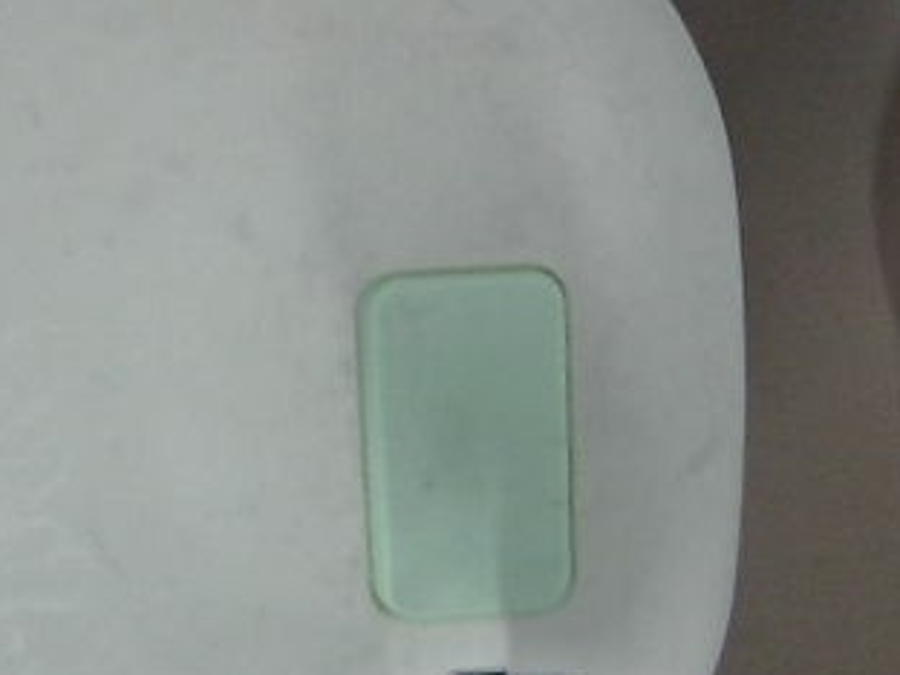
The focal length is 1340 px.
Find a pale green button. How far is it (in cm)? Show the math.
Location: (465, 353)
Endpoints: (460, 273), (474, 616)
Apparent size = sqrt((474 - 460)**2 + (616 - 273)**2) = 343 px
True size ~ 4.4 cm
Distance = focal length * true size / apparent size = 1340 * 4.4 / 343 = 17.2 cm
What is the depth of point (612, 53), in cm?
16.3
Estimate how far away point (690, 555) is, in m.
0.175
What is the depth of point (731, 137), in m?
0.346
